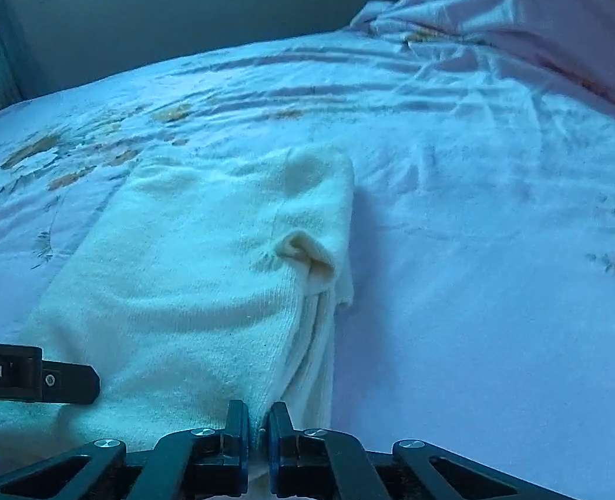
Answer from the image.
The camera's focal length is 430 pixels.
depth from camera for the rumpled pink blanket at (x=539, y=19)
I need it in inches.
21.5 inches

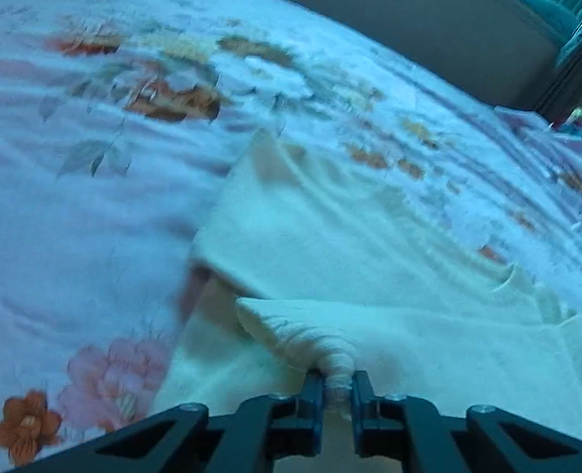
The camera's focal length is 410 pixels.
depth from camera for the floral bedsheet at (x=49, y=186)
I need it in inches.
9.1 inches

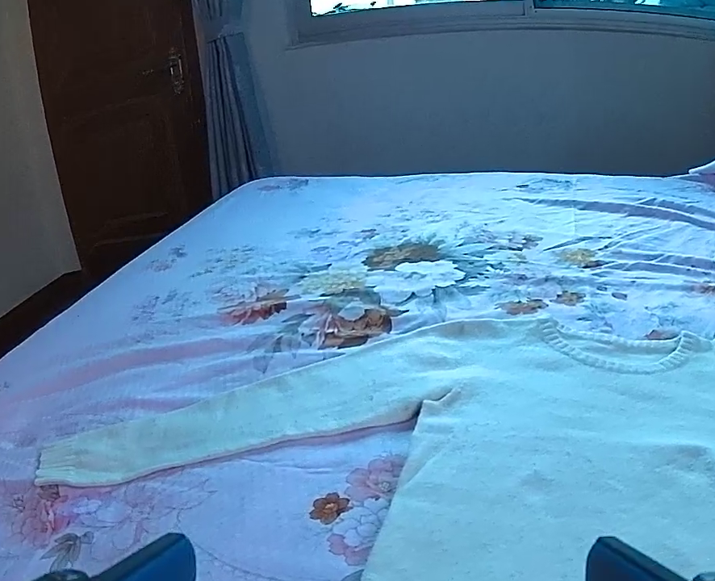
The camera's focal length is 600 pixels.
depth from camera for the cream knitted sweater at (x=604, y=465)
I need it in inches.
16.8 inches

